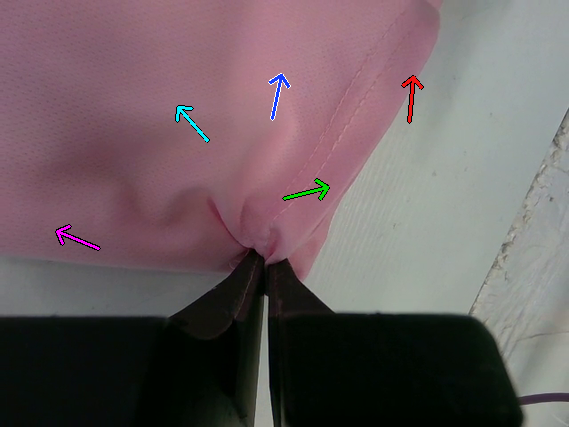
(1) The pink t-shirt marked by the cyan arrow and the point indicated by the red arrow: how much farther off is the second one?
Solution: 3.1 centimeters
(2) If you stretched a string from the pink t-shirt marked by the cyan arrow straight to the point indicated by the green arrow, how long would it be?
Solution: 6.9 centimeters
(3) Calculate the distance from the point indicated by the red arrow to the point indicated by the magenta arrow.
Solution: 15.1 centimeters
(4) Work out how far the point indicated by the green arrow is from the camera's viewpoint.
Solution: 15.1 centimeters
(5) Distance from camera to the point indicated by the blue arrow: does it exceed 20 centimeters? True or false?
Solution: False
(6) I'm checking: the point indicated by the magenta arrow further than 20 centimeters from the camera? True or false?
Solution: False
